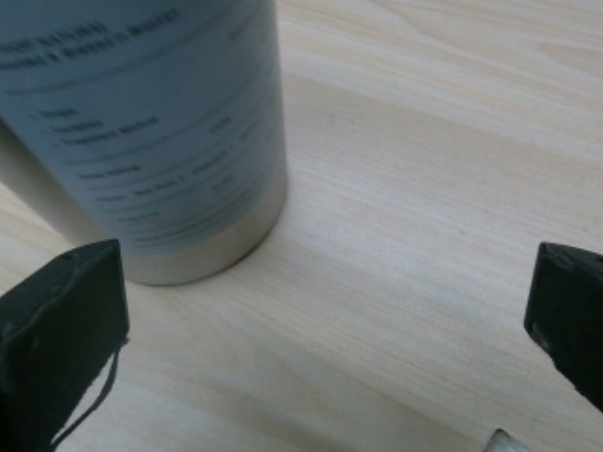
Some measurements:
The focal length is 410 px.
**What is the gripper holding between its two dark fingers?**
It isn't holding anything; the space between the fingers is empty.

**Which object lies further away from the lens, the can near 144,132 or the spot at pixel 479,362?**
spot at pixel 479,362

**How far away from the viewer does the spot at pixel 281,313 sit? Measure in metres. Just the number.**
0.138

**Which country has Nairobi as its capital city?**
Kenya

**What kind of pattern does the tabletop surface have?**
It has a pale wood-grain pattern.

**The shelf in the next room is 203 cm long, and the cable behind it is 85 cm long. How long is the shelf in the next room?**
203 cm

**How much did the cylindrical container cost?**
The photo doesn't show what it cost, so I can't tell.

